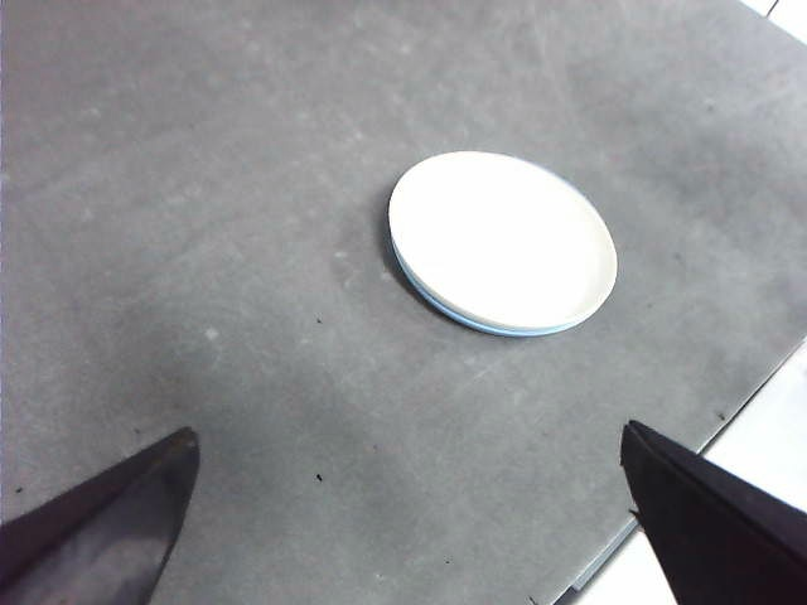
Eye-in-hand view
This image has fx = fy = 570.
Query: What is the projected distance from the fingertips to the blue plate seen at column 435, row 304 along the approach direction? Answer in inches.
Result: 12.8 in
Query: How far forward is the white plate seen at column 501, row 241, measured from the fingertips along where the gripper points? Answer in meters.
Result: 0.399 m
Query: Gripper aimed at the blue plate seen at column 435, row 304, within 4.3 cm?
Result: No
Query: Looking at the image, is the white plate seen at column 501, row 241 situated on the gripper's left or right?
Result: Right
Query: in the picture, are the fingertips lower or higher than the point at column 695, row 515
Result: Higher
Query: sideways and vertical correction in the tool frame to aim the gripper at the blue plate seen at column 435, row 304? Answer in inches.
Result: 0.7 in right and 3.6 in down
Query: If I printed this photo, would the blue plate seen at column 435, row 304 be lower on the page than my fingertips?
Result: No
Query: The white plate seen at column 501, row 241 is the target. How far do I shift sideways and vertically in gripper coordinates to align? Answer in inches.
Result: 3.1 in right and 2.3 in down
